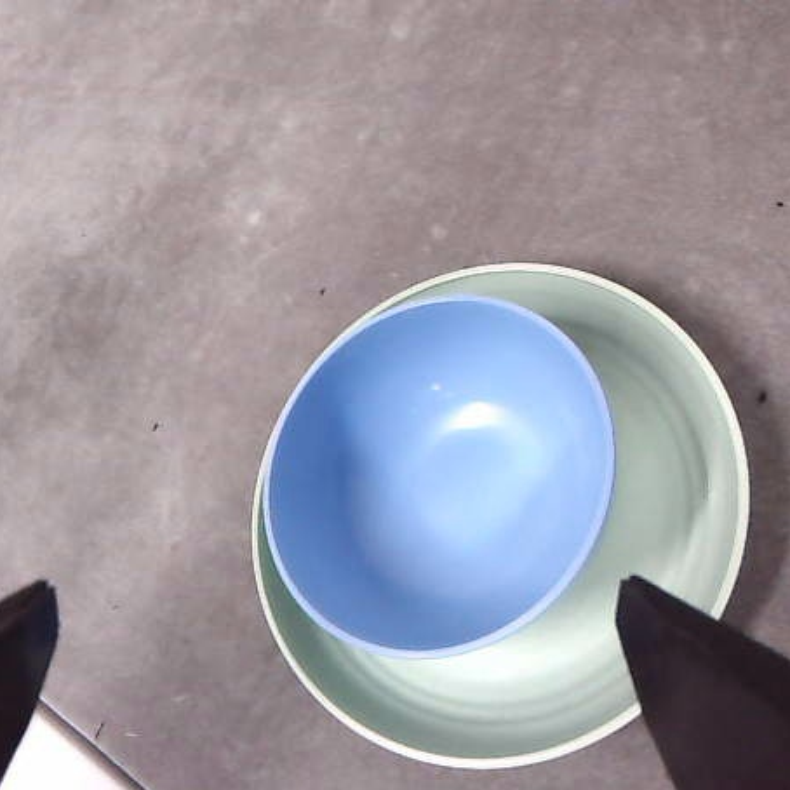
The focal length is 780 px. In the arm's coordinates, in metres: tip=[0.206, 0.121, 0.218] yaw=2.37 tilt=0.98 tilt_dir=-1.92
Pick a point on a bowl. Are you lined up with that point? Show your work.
Bowl: at (441, 472)
Spot straight below the gripper: (619, 727)
Error right in the image: about -0.062 m
Error up in the image: about 0.108 m
Image right, in the arm's axes = (cos(yaw), sin(yaw)) = (cos(2.37), sin(2.37)) = (-0.717, 0.697)
Image up, in the arm's axes = (-sin(yaw), cos(yaw)) = (-0.697, -0.717)
Move = error right * image right + error up * image up = -0.062 * (-0.717, 0.697) + 0.108 * (-0.697, -0.717) = (-0.031, -0.121) m
Target = tip + move = (0.206, 0.121) + (-0.031, -0.121) = (0.175, 0.000) m
Distance to move = sqrt((-0.031)^2 + (-0.121)^2) = 0.125 m
Lined up (within 0.02 m)? 0.125 >= 0.02, so no
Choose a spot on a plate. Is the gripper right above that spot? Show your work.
Plate: at (681, 524)
Spot straight below the gripper: (619, 727)
Error right in the image: about 0.028 m
Error up in the image: about 0.070 m
Image right, in the arm's axes = (cos(yaw), sin(yaw)) = (cos(2.37), sin(2.37)) = (-0.717, 0.697)
Image up, in the arm's axes = (-sin(yaw), cos(yaw)) = (-0.697, -0.717)
Move = error right * image right + error up * image up = 0.028 * (-0.717, 0.697) + 0.070 * (-0.697, -0.717) = (-0.069, -0.031) m
Target = tip + move = (0.206, 0.121) + (-0.069, -0.031) = (0.137, 0.090) m
Distance to move = sqrt((-0.069)^2 + (-0.031)^2) = 0.076 m
Lined up (within 0.02 m)? 0.076 >= 0.02, so no
